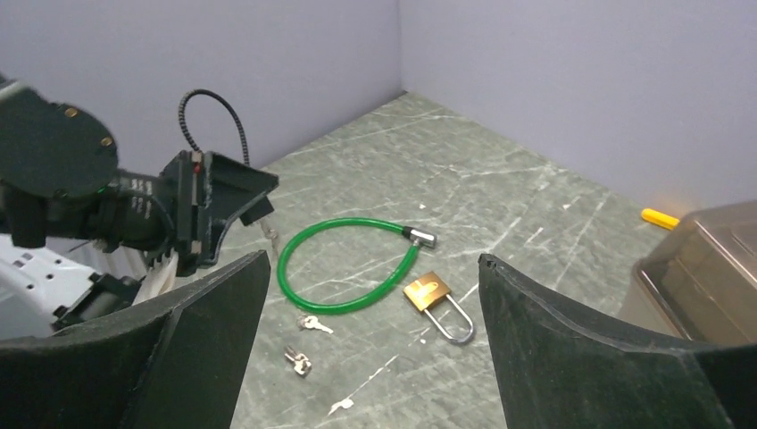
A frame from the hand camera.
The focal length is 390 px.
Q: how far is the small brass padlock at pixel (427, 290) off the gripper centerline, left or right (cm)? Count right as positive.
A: +6.6
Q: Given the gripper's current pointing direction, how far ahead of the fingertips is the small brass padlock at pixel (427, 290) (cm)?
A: 19.9
